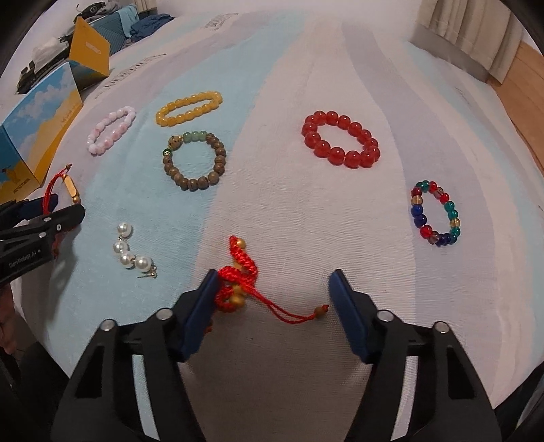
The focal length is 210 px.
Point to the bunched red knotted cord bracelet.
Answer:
(238, 279)

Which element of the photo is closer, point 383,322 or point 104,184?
point 383,322

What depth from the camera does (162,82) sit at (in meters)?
0.239

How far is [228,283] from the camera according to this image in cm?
11.1

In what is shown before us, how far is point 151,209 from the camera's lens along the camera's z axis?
13.3 cm

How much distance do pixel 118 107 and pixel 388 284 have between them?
0.373m

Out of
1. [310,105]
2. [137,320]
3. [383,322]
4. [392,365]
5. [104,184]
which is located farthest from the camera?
[310,105]

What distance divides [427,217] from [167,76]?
407mm

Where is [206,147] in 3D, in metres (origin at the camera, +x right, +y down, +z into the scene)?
(-0.060, -0.063, 0.162)

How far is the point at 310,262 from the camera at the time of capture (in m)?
0.123

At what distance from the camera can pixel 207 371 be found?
88 millimetres

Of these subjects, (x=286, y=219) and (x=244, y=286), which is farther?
(x=286, y=219)

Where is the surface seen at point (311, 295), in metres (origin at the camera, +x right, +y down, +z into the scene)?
(0.019, 0.042, 0.114)

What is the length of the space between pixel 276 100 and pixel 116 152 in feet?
0.594

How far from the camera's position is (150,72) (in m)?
0.275

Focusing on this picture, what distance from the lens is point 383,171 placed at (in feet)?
0.535

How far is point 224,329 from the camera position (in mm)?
101

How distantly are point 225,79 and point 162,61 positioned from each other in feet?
0.888
